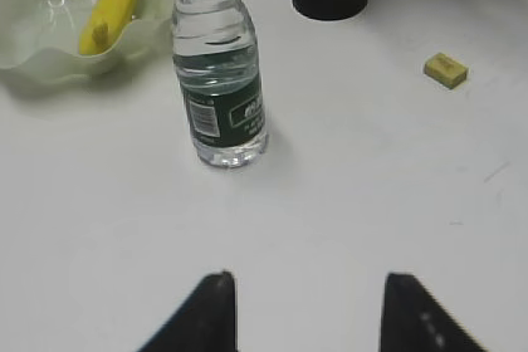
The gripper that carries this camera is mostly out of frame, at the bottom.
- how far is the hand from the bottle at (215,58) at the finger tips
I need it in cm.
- around 29.9 cm
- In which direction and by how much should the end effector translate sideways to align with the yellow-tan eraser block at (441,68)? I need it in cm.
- right: 12.1 cm
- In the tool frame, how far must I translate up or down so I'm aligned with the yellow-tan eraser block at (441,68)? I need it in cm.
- down: 4.7 cm
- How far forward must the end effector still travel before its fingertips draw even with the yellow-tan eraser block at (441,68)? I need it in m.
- around 0.416 m
